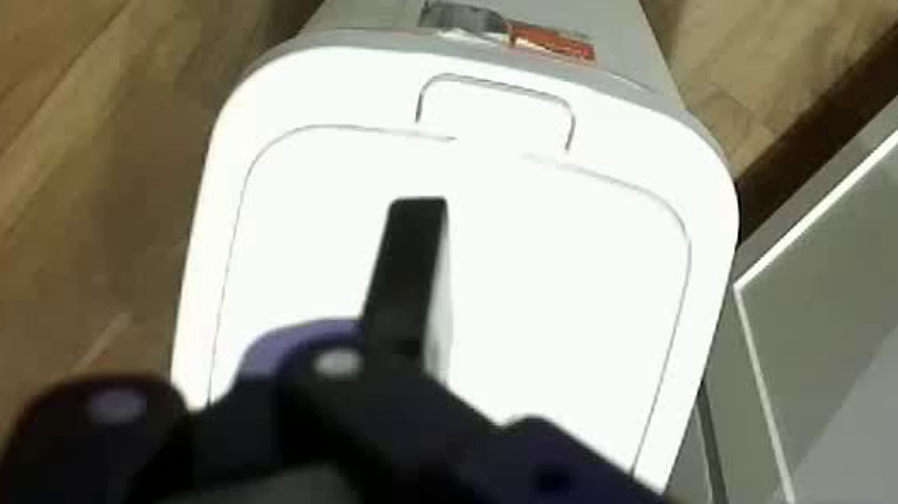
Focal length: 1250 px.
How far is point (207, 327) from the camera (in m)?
0.75
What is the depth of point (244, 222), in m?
0.72
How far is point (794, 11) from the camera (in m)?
1.28
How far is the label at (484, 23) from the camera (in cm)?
78.8
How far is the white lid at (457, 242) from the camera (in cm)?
72.3
